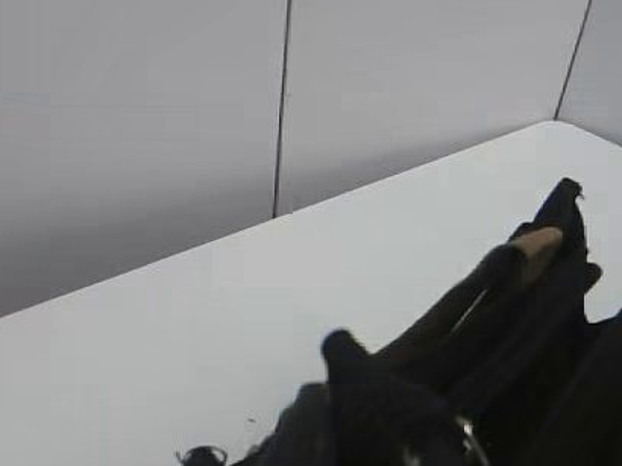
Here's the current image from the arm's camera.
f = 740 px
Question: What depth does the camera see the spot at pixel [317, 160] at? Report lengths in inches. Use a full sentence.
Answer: From the lens, the spot at pixel [317, 160] is about 25.9 in away.

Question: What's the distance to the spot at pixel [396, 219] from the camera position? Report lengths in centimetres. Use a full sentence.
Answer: The camera is separated from the spot at pixel [396, 219] by 60.1 cm.

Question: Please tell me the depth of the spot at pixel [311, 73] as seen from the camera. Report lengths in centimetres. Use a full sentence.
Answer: Looking through the camera, the spot at pixel [311, 73] is about 60.3 cm away.

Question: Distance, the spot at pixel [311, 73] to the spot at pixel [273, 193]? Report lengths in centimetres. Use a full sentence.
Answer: In the real scene, the spot at pixel [311, 73] and the spot at pixel [273, 193] are separated by 10.7 cm, point to point.

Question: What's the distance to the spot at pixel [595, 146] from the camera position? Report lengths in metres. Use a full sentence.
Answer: From the viewpoint of this photo, the spot at pixel [595, 146] is 0.728 m away.

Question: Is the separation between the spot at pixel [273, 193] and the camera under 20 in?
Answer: nope

